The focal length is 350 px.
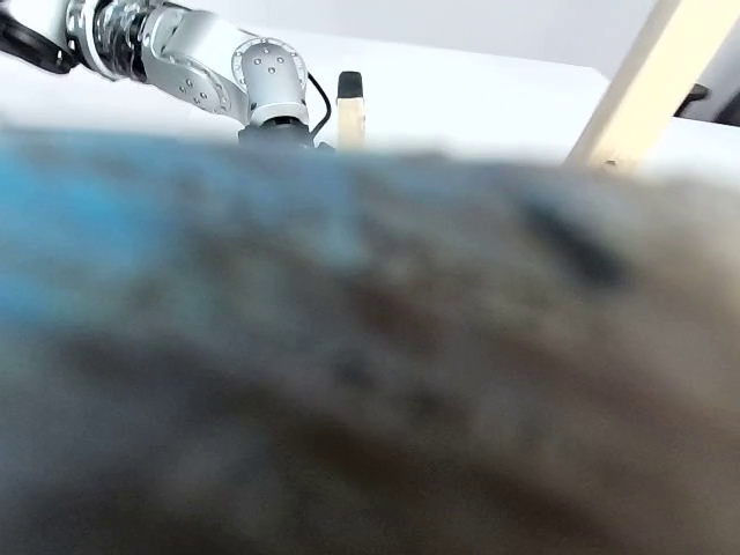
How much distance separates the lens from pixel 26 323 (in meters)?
0.07

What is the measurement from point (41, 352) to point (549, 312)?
106mm

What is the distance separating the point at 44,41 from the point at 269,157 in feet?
0.92

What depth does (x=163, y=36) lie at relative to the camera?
248 millimetres

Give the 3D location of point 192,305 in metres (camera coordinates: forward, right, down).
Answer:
(0.073, -0.036, 0.002)

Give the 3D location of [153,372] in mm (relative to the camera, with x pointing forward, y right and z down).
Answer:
(61, -37, 13)

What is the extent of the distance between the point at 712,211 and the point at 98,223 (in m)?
0.24

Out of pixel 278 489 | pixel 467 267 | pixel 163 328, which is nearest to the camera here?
pixel 278 489

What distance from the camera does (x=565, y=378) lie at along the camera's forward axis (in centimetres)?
6.7

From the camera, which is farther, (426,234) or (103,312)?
(426,234)

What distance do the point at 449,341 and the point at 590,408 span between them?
2.7 cm

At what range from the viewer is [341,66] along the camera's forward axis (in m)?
0.54

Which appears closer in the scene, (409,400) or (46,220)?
(409,400)

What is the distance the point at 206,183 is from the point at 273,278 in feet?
0.17

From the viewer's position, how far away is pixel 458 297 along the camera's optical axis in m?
0.08

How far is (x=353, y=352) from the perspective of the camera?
68 millimetres

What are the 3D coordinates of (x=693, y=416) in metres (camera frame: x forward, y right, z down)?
(0.062, 0.059, 0.021)

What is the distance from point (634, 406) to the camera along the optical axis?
0.06 m

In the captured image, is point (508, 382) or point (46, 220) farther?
point (46, 220)

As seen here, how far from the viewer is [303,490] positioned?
0.163 ft

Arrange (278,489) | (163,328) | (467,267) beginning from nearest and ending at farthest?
(278,489), (163,328), (467,267)

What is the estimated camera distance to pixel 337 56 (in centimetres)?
56.3
